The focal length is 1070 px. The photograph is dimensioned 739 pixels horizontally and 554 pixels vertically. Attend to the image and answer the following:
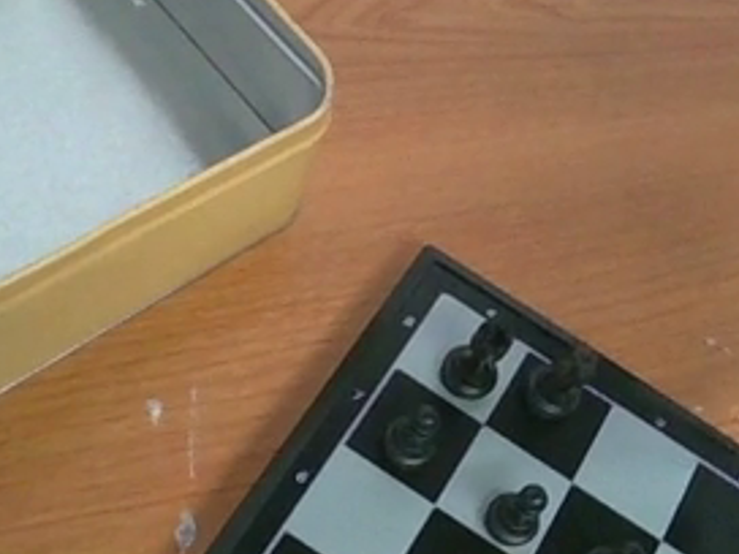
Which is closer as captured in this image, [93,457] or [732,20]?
[93,457]

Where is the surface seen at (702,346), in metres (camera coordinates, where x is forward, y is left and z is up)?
(0.377, -0.117, -0.025)

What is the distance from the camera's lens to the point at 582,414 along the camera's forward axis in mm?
331

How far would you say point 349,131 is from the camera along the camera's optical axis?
38.8cm

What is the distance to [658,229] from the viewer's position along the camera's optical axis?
399 millimetres

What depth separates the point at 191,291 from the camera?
33.9 cm

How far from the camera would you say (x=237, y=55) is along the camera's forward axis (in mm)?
364

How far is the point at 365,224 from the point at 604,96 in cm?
12.2

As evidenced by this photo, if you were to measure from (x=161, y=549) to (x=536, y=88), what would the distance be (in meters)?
0.23

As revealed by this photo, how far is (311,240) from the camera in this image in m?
0.36

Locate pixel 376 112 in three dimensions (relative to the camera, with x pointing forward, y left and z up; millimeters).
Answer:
(396, -2, 59)

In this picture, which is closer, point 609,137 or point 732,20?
point 609,137

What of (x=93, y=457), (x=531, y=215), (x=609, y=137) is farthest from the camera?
(x=609, y=137)

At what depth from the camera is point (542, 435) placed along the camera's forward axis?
1.060 feet

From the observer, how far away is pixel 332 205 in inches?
14.55

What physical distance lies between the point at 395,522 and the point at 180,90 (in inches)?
6.74

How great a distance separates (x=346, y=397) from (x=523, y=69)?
0.17m

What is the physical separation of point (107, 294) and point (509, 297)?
128 mm

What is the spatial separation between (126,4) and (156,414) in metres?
0.16

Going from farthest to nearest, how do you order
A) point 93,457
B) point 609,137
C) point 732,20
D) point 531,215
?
point 732,20 → point 609,137 → point 531,215 → point 93,457

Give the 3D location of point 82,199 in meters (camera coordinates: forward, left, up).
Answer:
(0.344, 0.093, 0.025)

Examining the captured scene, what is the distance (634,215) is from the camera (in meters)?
0.40

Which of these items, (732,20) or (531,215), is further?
(732,20)
